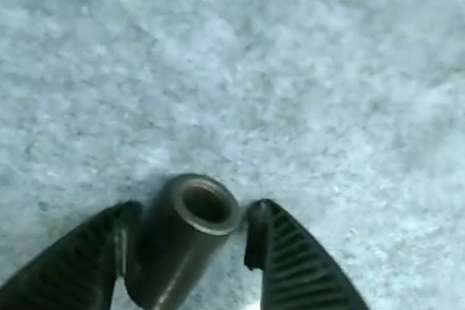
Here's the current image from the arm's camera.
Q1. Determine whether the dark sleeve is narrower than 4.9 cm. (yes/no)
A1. yes

